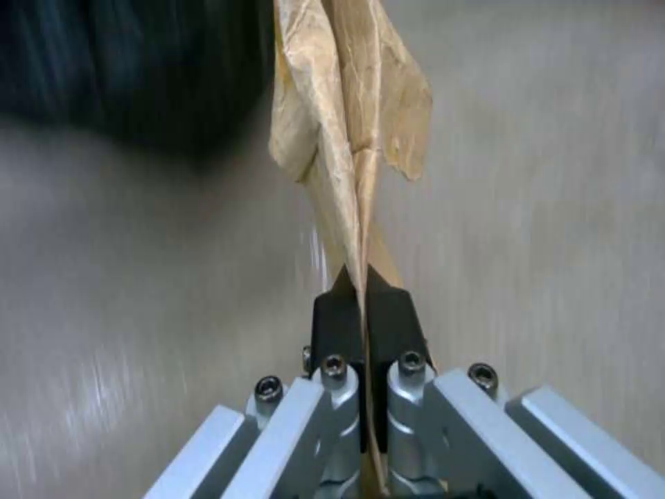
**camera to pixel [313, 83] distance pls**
115 mm

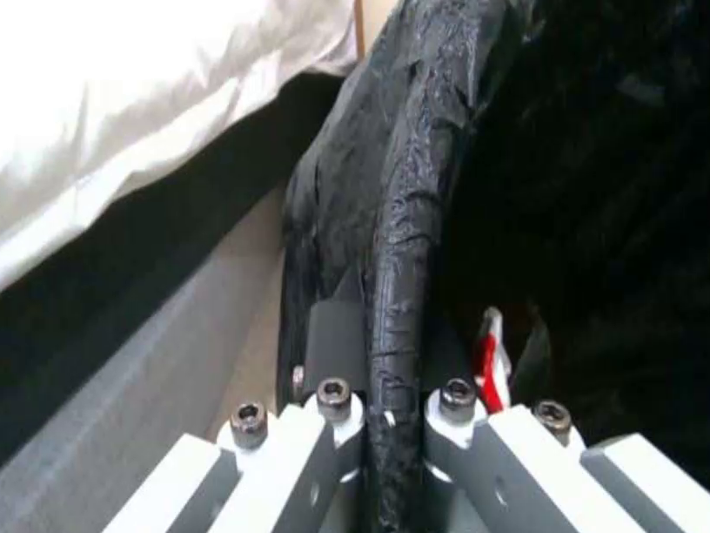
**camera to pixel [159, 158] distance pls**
369 mm

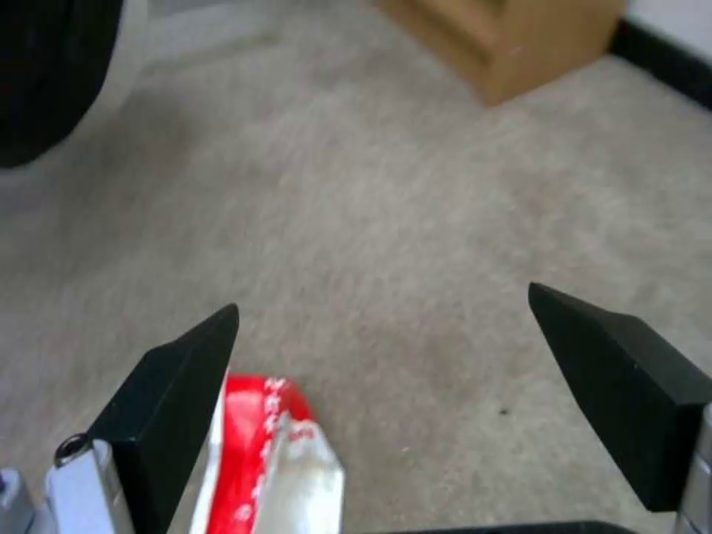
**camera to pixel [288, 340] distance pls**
323 mm

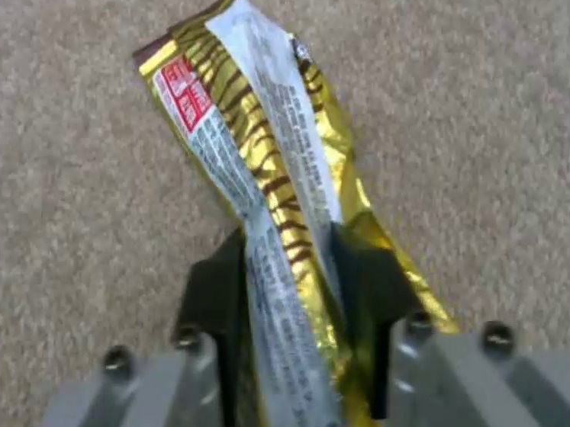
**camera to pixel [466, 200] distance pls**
140 mm

